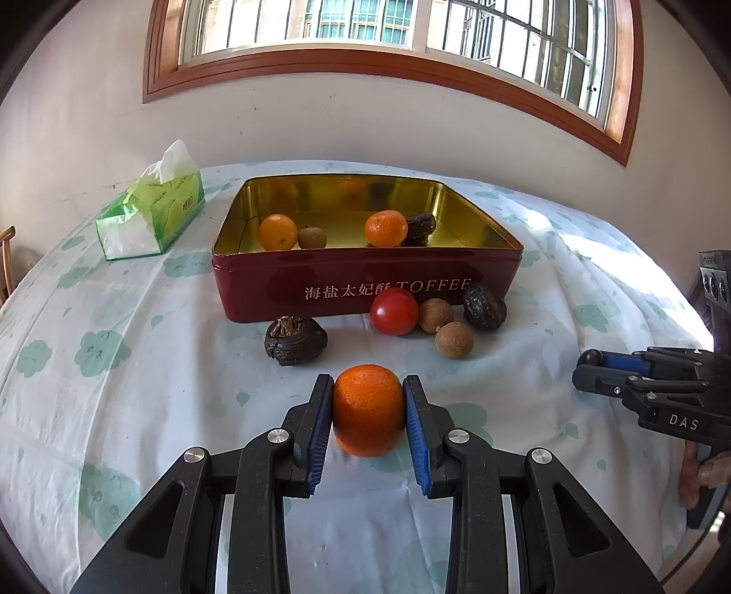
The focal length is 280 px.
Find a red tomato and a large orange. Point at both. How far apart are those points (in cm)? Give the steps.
Red tomato: pixel (394, 310), depth: about 17.1 cm
Large orange: pixel (278, 230), depth: about 22.2 cm
Offset in the image plane: about 11.4 cm
Depth offset = 22.2 - 17.1 = 5.1 cm
Distance = sqrt(offset in the image plane^2 + depth offset^2) = sqrt(11.4^2 + 5.1^2) = 12.5 cm
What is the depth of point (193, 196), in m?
0.277
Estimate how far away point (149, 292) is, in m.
0.185
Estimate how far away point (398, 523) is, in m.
0.097
